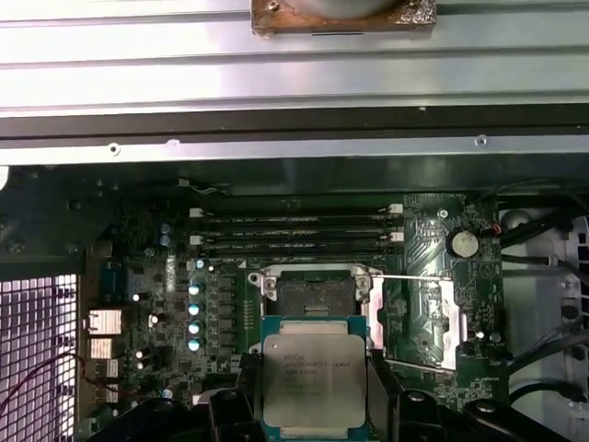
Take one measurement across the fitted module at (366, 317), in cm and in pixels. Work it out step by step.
True span ≈ 28.3 cm
Opposite edges: (123, 317), (503, 317)
Span in the image = 503 - 123 = 380 px
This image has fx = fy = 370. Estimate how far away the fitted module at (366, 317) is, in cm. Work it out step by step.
Distance = focal length · true span / span in the image = 370 · 28.3 / 380 = 27.6 cm
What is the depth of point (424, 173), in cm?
21.9
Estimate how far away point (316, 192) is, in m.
0.279
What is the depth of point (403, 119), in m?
0.134
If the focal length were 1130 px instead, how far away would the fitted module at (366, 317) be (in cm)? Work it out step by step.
Distance = focal length · true span / span in the image = 1130 · 28.3 / 380 = 84.2 cm
